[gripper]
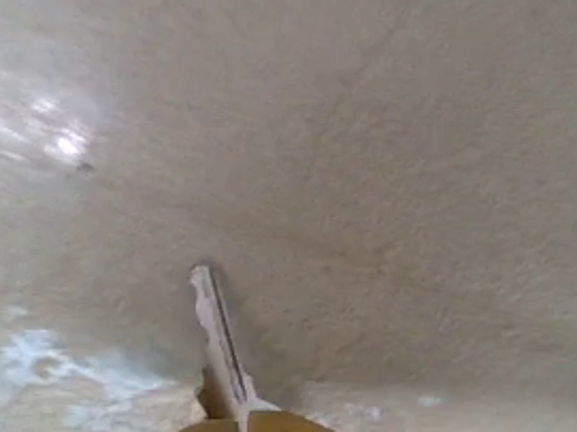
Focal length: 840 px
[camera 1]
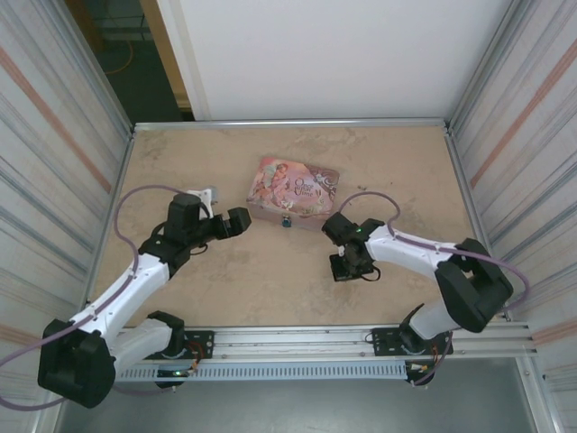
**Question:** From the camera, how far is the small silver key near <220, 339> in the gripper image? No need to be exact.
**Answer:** 4 inches

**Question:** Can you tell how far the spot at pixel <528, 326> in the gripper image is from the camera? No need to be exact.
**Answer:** 4 inches

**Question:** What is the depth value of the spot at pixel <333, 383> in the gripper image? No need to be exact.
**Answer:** 4 inches

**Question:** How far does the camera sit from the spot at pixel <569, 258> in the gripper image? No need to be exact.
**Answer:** 4 inches

